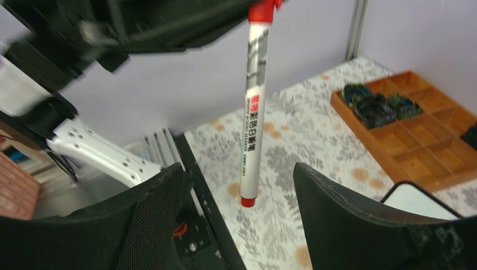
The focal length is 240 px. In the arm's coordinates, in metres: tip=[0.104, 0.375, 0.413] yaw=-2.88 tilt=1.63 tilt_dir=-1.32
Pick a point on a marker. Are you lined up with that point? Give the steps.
Marker: pixel (252, 112)
Spot straight below the gripper: below the picture
Gap right in the picture: about 0.012 m
Gap up in the picture: about 0.003 m
Picture right, in the arm's axes = (cos(yaw), sin(yaw)) = (cos(-2.88), sin(-2.88)) = (-0.966, -0.259)
Picture up, in the arm's axes = (-sin(yaw), cos(yaw)) = (0.259, -0.966)
Move = gap right * picture right + gap up * picture up = 0.012 * (-0.966, -0.259) + 0.003 * (0.259, -0.966) = (-0.011, -0.006) m
Goal = tip + move = (0.104, 0.375) + (-0.011, -0.006) = (0.093, 0.369) m
Distance to move = sqrt((-0.011)^2 + (-0.006)^2) = 0.013 m
Lined up (within 0.02 m)? 0.013 < 0.02, so yes
